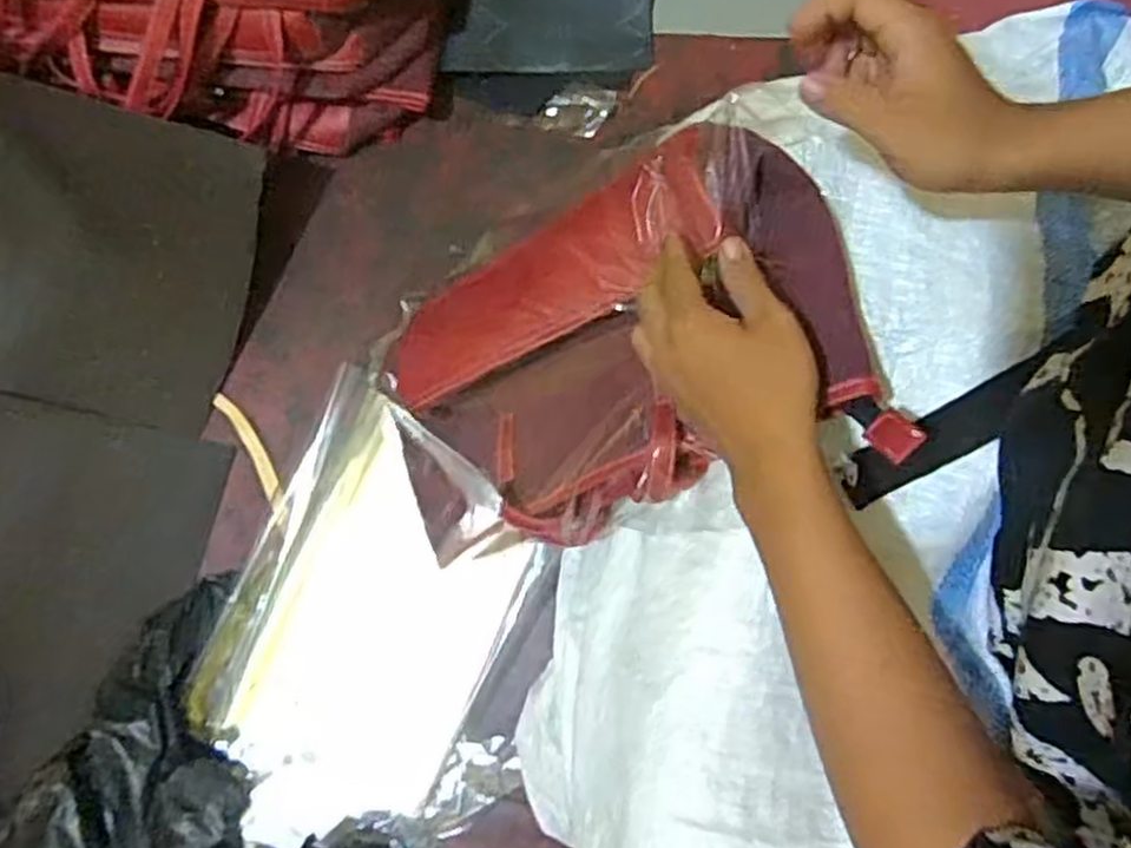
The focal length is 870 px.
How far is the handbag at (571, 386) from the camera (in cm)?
57.6
